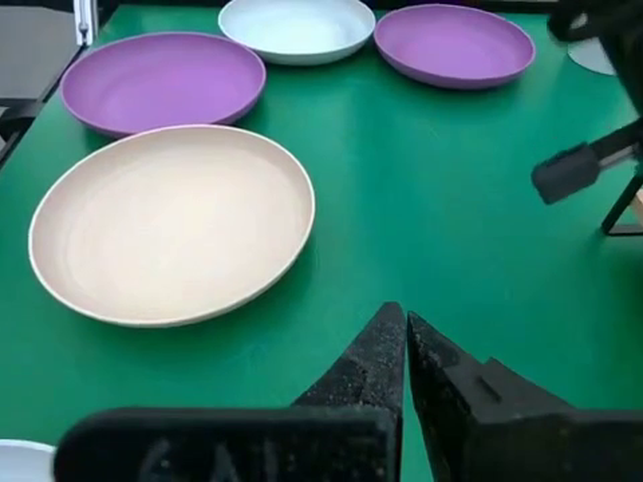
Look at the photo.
Tell me how far into the scene pixel (99, 340) sits, measured from the camera. Pixel (99, 340) sits about 29.3 centimeters away.
Pixel (300, 379) and pixel (401, 228): which of them is farther from the lens? It's pixel (401, 228).
I want to know how far pixel (99, 340) is from pixel (107, 238). The distance is about 7.9 centimeters.
For this image, is the camera closer to pixel (107, 238) or not, when compared with pixel (423, 177)? Yes or no? yes
Find the depth of pixel (340, 281). 31.9 centimeters from the camera.
distance camera pixel (547, 230) I'd say 34.6 centimeters.
What's the as-the-crow-flies distance from pixel (423, 177) to pixel (547, 230)? ~11.5 centimeters
